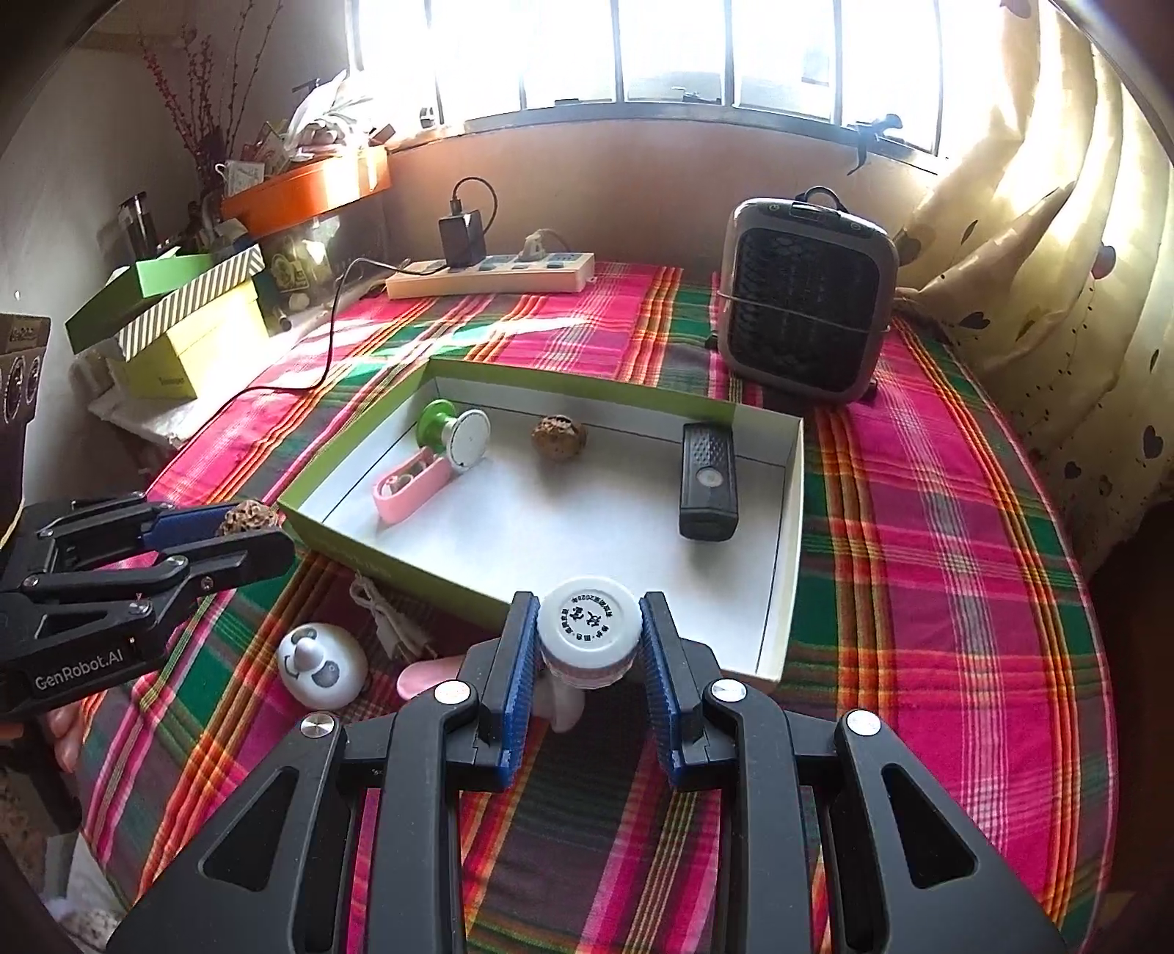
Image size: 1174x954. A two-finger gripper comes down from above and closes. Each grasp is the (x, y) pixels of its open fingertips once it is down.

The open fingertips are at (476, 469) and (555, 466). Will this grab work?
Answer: No

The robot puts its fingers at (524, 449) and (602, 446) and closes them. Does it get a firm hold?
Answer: Yes

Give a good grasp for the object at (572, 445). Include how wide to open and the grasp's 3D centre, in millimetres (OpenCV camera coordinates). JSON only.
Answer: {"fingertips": [[517, 432], [607, 479]], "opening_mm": 68, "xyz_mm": [-14, -21, 252]}

